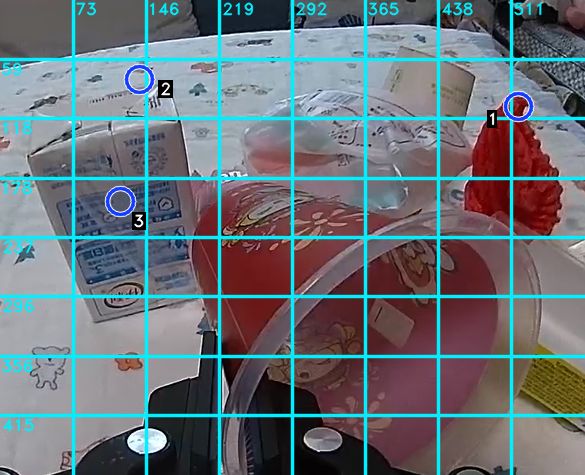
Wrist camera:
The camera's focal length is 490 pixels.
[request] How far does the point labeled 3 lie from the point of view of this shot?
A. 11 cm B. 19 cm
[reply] B.
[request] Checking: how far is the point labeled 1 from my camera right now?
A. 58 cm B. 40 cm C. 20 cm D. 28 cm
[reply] C.
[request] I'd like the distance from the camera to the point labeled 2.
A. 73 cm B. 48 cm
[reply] B.
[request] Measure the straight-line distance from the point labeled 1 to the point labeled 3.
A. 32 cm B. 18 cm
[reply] B.
